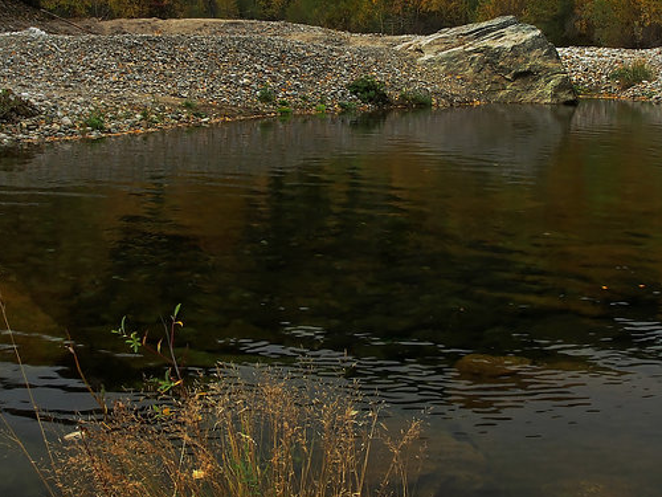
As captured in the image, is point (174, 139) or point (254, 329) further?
point (174, 139)

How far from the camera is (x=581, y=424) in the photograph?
4.88 meters

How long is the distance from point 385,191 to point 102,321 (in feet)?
20.5

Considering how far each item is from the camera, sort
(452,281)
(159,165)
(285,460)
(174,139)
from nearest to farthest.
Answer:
(285,460), (452,281), (159,165), (174,139)

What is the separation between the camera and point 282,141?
17679 mm

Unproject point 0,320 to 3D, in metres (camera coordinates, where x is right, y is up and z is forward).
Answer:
(-2.58, -0.54, 6.57)

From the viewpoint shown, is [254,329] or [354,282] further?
[354,282]

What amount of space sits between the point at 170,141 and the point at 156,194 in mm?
5842

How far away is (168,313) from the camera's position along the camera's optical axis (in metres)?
6.83

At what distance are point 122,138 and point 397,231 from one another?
9631mm

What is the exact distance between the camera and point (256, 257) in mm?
8486

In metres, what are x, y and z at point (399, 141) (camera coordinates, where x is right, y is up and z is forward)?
(1.52, 2.41, 18.15)

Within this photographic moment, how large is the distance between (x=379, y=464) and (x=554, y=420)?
1.20m

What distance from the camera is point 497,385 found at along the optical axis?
5.43m

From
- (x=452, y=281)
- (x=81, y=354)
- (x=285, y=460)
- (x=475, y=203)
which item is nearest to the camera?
(x=285, y=460)

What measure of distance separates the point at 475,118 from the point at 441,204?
1324 centimetres

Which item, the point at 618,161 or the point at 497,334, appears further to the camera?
the point at 618,161

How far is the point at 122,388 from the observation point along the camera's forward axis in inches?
212

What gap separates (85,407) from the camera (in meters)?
5.10

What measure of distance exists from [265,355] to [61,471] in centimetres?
247

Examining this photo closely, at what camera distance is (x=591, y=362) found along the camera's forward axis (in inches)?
229

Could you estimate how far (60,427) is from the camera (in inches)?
190

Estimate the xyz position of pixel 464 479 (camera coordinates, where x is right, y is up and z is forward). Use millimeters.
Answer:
(681, -1163, 4290)
